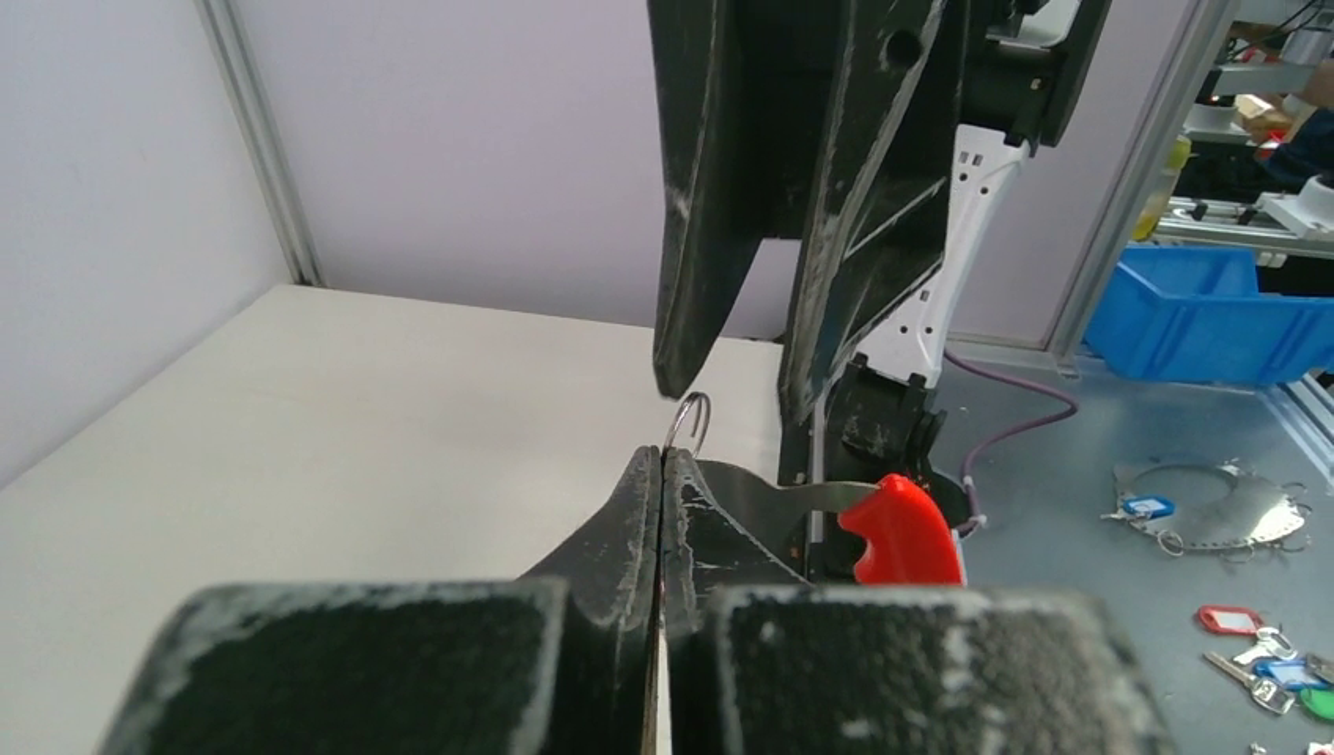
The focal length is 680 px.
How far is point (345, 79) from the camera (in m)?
0.808
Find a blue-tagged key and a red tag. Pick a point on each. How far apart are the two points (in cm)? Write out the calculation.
Blue-tagged key: at (1290, 672), depth ~ 49.8 cm
Red tag: at (1224, 620), depth ~ 53.0 cm
Offset in the image plane ~ 3.4 cm
Depth offset = 53.0 - 49.8 = 3.2 cm
Total distance = sqrt(offset in the image plane**2 + depth offset**2) = sqrt(3.4**2 + 3.2**2) = 4.7 cm
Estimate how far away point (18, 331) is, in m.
0.619
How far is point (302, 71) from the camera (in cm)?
80.9
